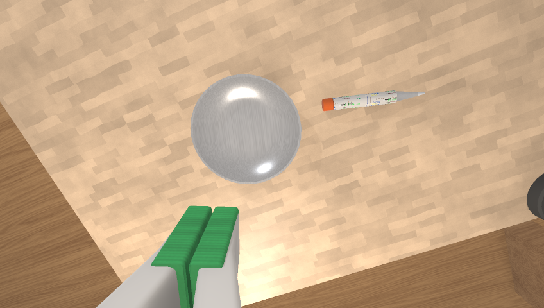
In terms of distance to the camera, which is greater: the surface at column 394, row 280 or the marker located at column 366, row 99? The surface at column 394, row 280 is the farther one.
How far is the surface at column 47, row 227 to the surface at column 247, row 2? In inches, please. Roughly 75 in.
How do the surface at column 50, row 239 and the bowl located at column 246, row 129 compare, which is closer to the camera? The bowl located at column 246, row 129 is in front.
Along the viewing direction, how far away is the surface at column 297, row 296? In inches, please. The camera is 63 in from the surface at column 297, row 296.
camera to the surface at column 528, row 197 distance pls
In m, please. 0.39 m.
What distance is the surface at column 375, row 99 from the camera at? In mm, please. Approximately 337 mm.
